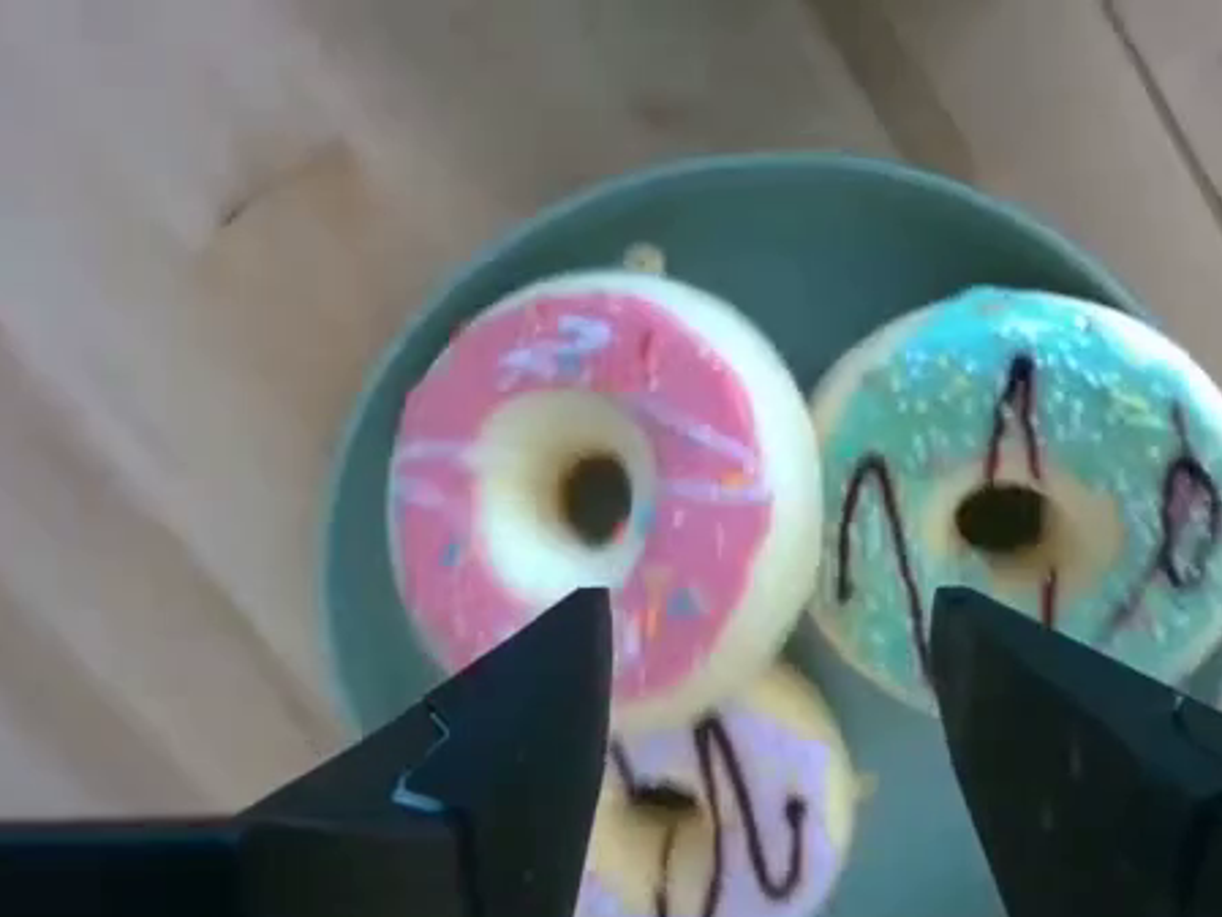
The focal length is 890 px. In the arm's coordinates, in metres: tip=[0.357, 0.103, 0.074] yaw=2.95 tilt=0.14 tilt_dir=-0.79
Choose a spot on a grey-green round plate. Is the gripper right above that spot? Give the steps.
Grey-green round plate: at (711, 232)
Where the gripper would land: (798, 542)
Error right in the image ≈ -0.019 m
Error up in the image ≈ 0.048 m
Image right, in the arm's axes = (cos(yaw), sin(yaw)) = (cos(2.95), sin(2.95)) = (-0.982, 0.190)
Image up, in the arm's axes = (-sin(yaw), cos(yaw)) = (-0.190, -0.982)
Move = error right * image right + error up * image up = -0.019 * (-0.982, 0.190) + 0.048 * (-0.190, -0.982) = (0.010, -0.051) m
Target = tip + move = (0.357, 0.103) + (0.010, -0.051) = (0.367, 0.052) m
Length of the move = sqrt(0.010^2 + (-0.051)^2) = 0.052 m
Lined up (within 0.02 m)? 0.052 >= 0.02, so no
